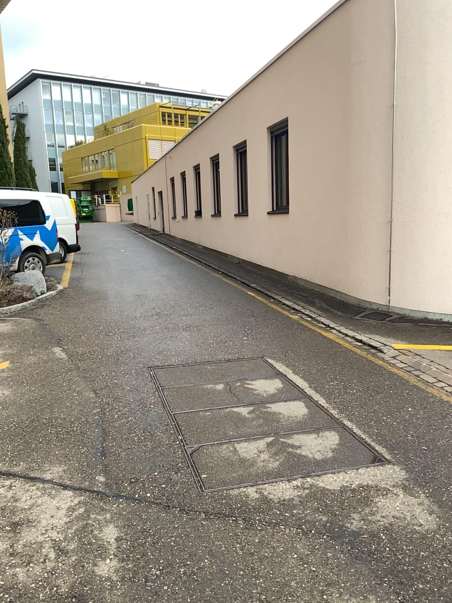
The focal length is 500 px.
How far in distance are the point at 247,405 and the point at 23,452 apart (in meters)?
1.65

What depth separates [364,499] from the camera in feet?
8.78

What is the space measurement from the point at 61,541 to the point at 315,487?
4.42 feet

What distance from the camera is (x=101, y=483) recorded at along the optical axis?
112 inches

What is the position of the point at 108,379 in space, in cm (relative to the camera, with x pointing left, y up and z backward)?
(105, -76, -452)

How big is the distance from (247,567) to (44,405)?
7.61ft

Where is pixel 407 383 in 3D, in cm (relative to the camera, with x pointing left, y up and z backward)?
(-162, -79, -446)

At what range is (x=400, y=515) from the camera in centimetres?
254

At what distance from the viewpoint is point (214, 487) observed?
2791 mm

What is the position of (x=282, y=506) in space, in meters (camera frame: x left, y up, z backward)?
(-0.30, -1.10, -2.61)

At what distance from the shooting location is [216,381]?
4.46 meters

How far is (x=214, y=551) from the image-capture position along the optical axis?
227cm

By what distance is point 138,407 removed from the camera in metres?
3.93

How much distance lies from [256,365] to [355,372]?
936 mm

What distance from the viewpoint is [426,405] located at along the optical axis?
3996mm

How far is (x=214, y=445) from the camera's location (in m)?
3.29

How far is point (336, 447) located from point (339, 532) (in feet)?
2.88
